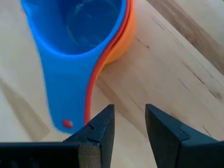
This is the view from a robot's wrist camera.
Specify the displacement of the fingertips to the orange plastic cup at (120, 39), resolved along the gripper's left-right, up-down and forward-back axes.
(A) 0.8 cm left; 4.8 cm up; 1.3 cm forward
(B) 0.8 cm left; 4.8 cm down; 1.3 cm forward
(A)
Wrist camera view: which way, up or down, to aim the gripper at the blue plastic cup at (77, 42)?
(A) down
(B) up
(B)
Is the tool tip left of the blue plastic cup at (77, 42)?
(A) No
(B) Yes
(A)
